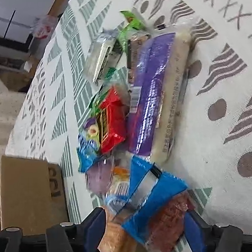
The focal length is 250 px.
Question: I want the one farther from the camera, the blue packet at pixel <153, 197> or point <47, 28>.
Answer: point <47, 28>

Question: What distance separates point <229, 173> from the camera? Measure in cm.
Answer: 14.7 centimetres

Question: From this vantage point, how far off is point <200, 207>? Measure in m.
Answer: 0.160 metres

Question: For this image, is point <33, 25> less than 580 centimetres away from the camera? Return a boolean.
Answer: true

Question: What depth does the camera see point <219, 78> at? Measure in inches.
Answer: 6.6 inches

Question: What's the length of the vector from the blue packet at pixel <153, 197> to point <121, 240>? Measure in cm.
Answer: 4.9 centimetres

